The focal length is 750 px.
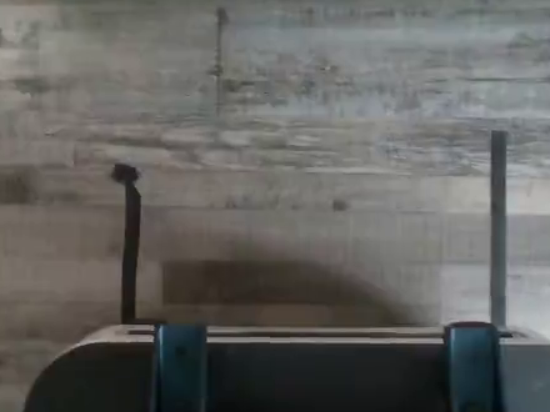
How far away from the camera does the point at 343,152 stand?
0.96m

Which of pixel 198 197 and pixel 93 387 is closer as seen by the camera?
pixel 93 387

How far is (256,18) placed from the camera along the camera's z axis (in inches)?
37.73

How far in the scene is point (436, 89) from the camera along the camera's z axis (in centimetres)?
95.8

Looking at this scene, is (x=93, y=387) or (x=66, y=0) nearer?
(x=93, y=387)

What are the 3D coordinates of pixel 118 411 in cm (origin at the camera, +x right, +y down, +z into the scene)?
(-13.3, 17.4, 62.8)

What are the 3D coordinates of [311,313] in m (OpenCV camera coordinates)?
(0.047, 0.138, 0.958)

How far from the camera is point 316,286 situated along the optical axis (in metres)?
0.96

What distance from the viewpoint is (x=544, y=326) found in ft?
3.14

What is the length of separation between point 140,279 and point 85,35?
31.3cm

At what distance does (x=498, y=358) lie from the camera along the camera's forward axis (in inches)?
23.47

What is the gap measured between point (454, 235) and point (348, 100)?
217 mm

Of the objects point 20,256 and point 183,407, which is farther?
point 20,256

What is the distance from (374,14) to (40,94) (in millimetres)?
430

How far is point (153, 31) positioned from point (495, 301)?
0.55 m

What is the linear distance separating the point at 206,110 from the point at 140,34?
0.411 feet

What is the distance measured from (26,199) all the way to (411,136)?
49.4cm

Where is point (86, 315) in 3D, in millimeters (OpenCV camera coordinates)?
(-242, 140, 959)

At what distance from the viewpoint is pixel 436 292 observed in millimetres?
958

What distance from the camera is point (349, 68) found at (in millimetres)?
958

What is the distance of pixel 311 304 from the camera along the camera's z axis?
0.96m
